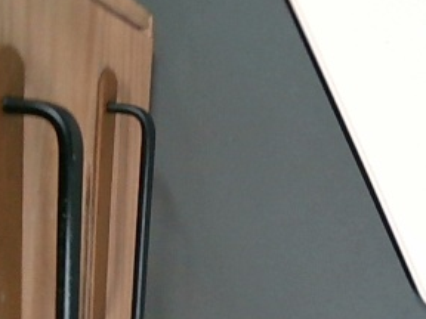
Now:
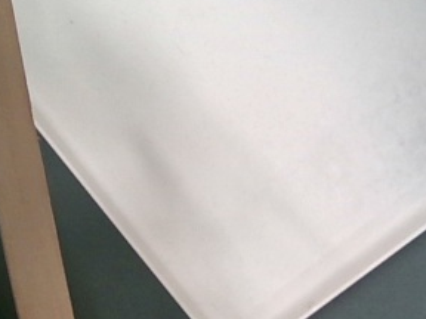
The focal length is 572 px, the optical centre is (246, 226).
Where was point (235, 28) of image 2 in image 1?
out of view
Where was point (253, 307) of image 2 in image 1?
out of view
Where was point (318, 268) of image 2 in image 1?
out of view
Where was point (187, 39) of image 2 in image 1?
out of view
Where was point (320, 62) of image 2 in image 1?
out of view
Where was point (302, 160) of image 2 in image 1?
out of view
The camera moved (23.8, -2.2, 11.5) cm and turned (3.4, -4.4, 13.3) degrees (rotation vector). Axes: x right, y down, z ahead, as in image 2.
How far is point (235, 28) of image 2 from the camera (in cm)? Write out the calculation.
Match in image 1: out of view, so can't triangulate
Depth ≈ 36.1 cm
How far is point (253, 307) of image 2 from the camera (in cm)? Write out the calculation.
Match in image 1: out of view, so can't triangulate
Depth ≈ 38.5 cm
